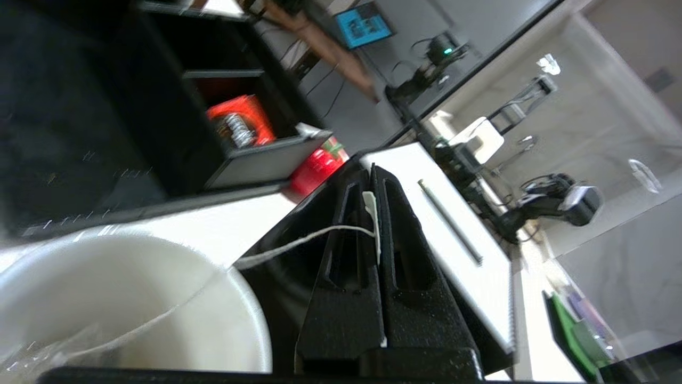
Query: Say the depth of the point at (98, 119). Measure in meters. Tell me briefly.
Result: Relative to the camera, the point at (98, 119) sits at a depth of 0.263 meters.
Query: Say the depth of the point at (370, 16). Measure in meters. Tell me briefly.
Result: Relative to the camera, the point at (370, 16) sits at a depth of 1.501 meters.
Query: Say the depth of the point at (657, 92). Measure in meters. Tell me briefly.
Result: Relative to the camera, the point at (657, 92) sits at a depth of 1.644 meters.
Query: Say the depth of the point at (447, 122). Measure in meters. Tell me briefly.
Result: Relative to the camera, the point at (447, 122) sits at a depth of 1.876 meters.
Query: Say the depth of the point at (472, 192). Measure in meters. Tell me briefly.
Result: Relative to the camera, the point at (472, 192) sits at a depth of 1.276 meters.
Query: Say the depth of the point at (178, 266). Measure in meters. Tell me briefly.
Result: Relative to the camera, the point at (178, 266) sits at a depth of 0.130 meters.
